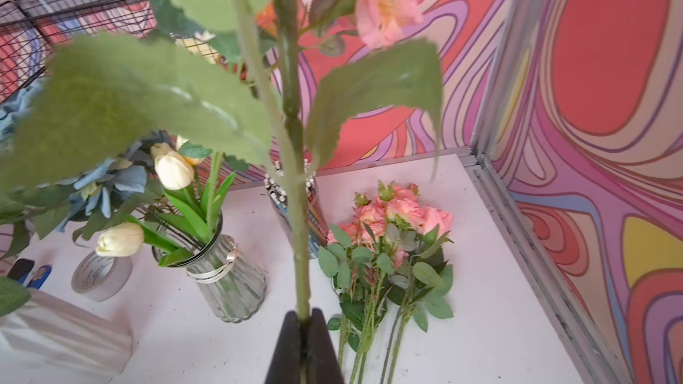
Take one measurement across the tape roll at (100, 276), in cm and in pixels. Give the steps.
Physical size ≈ 11.4 cm
Edges: (73, 274), (126, 281)
Size in the image = √((126 − 73)² + (281 − 274)²) = 53 px
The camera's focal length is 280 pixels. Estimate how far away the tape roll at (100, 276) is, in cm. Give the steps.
Depth = focal length × physical size / size in the image = 280 × 11.4 / 53 = 60.2 cm
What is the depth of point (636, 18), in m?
0.315
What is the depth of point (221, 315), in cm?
48.1
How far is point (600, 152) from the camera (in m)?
0.378
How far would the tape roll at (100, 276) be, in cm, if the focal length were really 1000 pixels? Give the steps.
Depth = focal length × physical size / size in the image = 1000 × 11.4 / 53 = 215.1 cm
